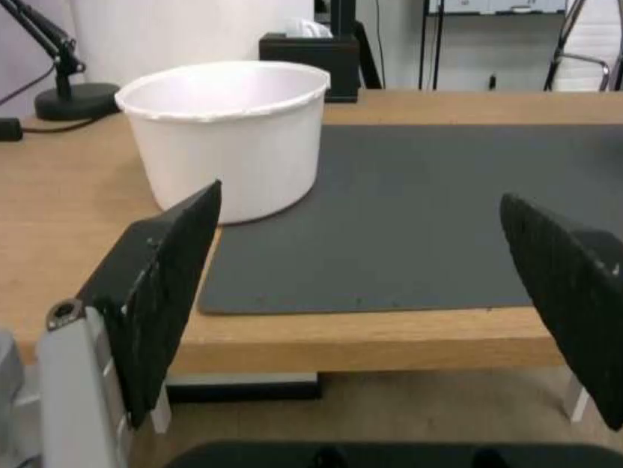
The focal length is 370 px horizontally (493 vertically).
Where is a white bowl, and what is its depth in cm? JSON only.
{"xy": [238, 123], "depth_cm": 31.6}
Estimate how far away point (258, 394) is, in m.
1.21
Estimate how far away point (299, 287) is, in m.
0.29
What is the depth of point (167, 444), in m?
1.08
